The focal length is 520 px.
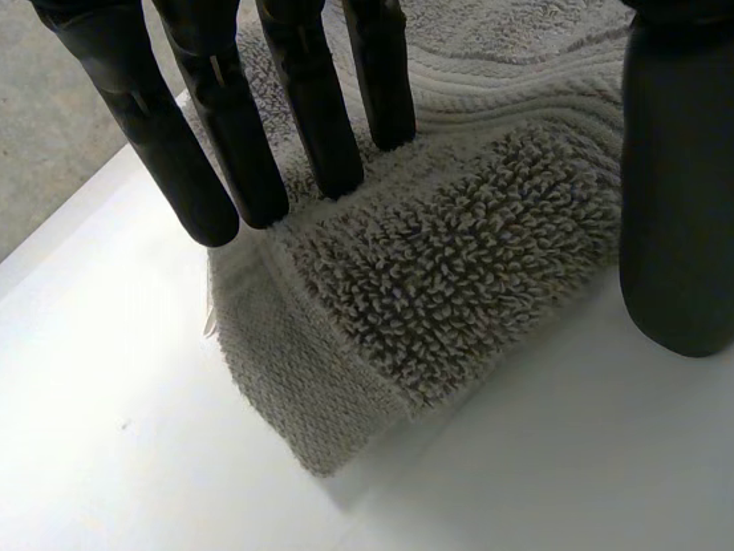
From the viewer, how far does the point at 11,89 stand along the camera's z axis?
19.10 inches

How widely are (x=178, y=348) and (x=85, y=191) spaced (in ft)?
1.223

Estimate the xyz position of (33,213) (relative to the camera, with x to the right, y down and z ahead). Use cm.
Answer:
(-33.9, -6.4, 52.8)

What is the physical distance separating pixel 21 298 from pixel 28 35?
11.23 inches

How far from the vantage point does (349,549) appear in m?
0.136

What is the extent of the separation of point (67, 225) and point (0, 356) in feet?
0.663

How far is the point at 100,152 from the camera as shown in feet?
1.763

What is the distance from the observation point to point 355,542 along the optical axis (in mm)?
137

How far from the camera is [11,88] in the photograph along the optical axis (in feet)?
1.591

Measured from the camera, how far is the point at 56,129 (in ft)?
1.683

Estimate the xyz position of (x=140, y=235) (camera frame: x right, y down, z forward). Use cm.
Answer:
(-13.2, -2.3, 30.2)

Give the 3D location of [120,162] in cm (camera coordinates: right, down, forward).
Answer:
(-24.3, -11.1, 51.1)

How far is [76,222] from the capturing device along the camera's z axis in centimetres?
45.6

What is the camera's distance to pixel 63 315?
285 millimetres

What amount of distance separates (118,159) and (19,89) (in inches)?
4.13

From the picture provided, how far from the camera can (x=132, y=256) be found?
11.34 inches
